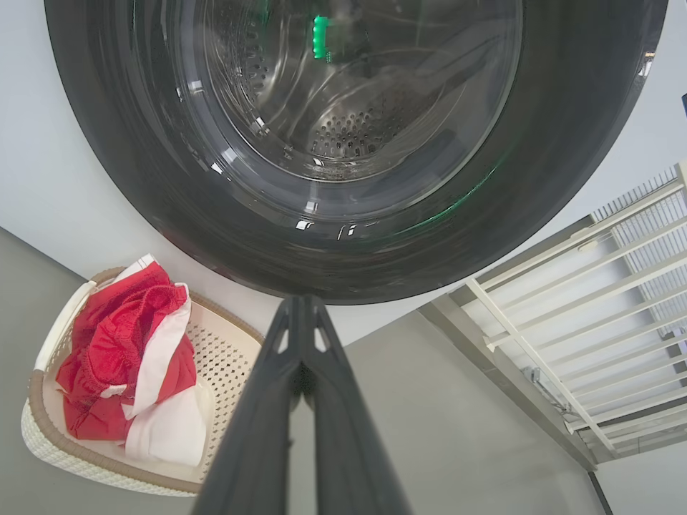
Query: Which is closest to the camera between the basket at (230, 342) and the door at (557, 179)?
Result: door
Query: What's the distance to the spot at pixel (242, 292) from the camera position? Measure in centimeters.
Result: 46.9
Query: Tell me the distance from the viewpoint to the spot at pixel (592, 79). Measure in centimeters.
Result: 27.6
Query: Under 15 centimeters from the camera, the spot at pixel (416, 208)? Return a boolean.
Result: False
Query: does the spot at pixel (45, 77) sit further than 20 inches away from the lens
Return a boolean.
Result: False
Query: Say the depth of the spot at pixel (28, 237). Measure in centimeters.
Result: 41.3
